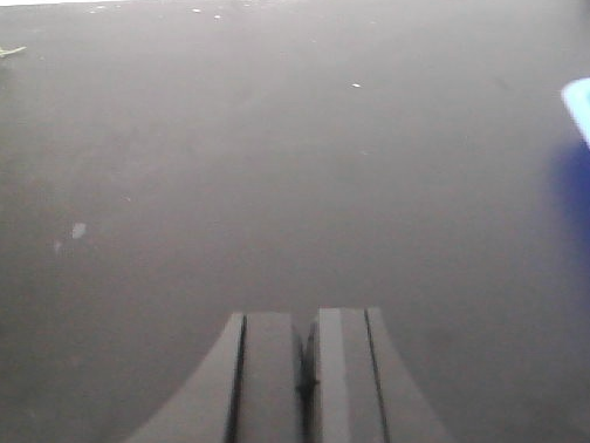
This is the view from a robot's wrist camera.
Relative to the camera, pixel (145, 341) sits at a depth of 30 cm.
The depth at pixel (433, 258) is 33 cm.
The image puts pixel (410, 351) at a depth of 28 cm.
